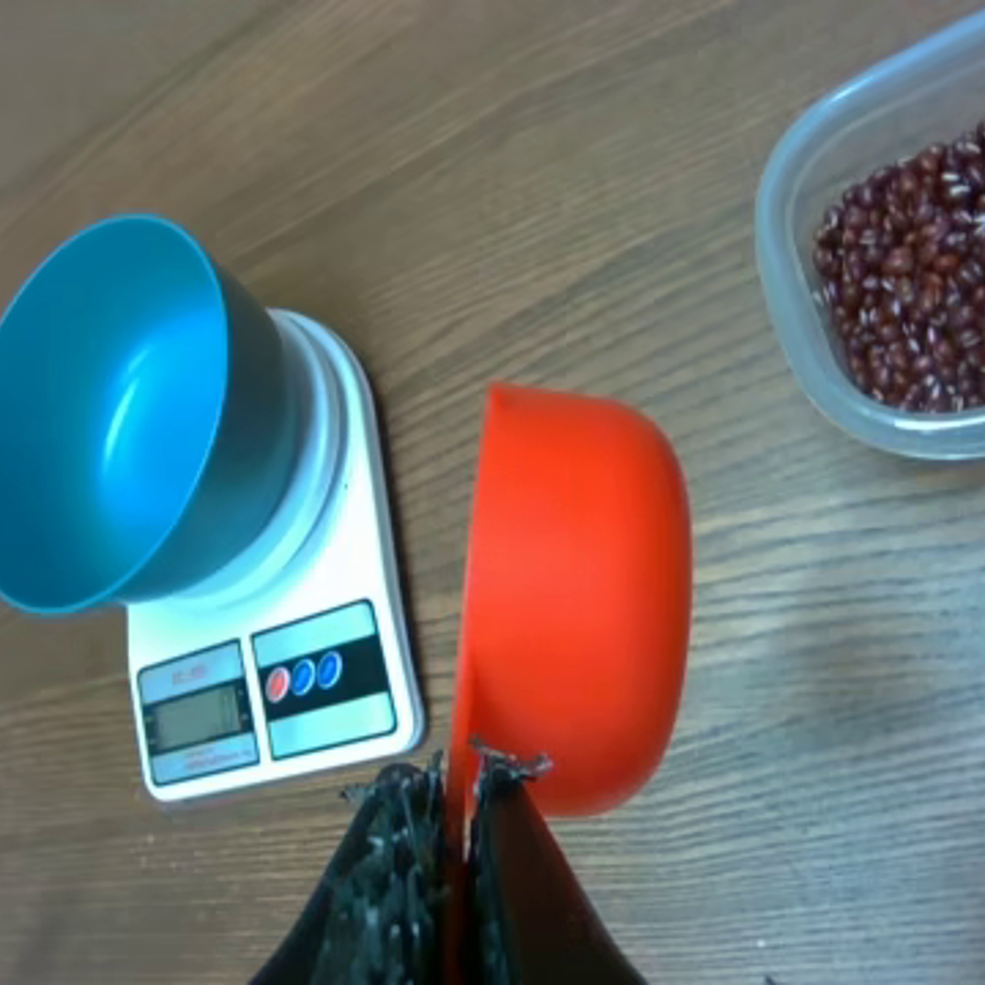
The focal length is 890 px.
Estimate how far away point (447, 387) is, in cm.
39.5
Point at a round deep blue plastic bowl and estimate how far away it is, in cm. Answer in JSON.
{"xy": [129, 419], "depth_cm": 42.9}
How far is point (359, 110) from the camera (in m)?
0.46
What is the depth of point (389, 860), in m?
0.07
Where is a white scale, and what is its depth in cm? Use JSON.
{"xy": [269, 655], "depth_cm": 38.5}
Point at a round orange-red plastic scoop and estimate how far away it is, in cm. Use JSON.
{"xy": [578, 543], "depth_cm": 10.5}
